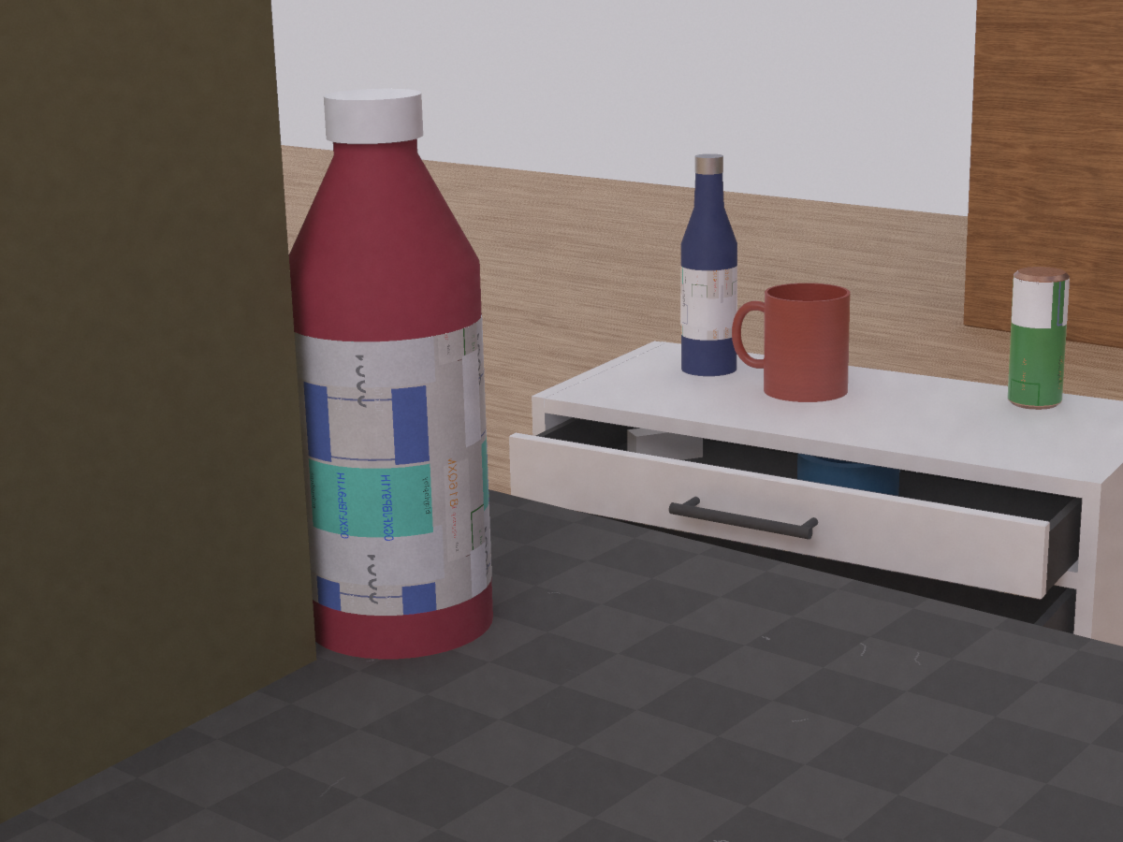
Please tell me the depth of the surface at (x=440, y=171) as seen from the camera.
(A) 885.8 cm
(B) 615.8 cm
B
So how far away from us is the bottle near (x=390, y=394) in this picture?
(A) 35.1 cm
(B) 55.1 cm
B
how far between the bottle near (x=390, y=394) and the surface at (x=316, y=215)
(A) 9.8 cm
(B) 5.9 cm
B
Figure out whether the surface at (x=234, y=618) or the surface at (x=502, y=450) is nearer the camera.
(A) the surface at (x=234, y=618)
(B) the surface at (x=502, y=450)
A
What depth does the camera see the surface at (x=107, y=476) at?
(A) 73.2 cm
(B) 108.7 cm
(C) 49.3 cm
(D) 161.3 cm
C
